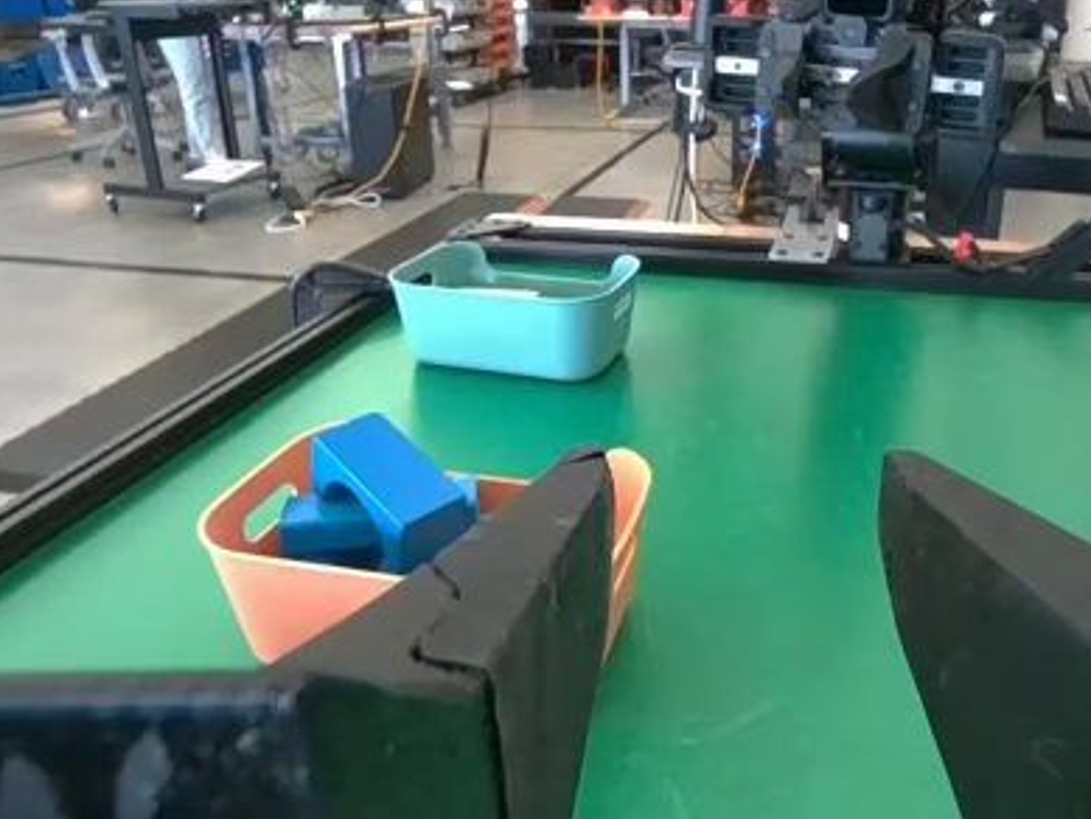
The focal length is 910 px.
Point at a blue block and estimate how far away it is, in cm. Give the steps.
Position in the image: (326, 525)
Opposite edges: (281, 521), (378, 533)
Size in pixels = sqrt((378 - 281)^2 + (533 - 521)^2) = 98 px
Real size ≈ 3.6 cm
Distance from the camera = focal length * real size / size in pixels = 910 * 3.6 / 98 = 33.4 cm
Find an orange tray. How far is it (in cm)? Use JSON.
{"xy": [295, 598], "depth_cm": 31.1}
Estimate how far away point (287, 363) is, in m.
0.545
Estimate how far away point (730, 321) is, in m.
0.558
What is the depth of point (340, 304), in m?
0.623
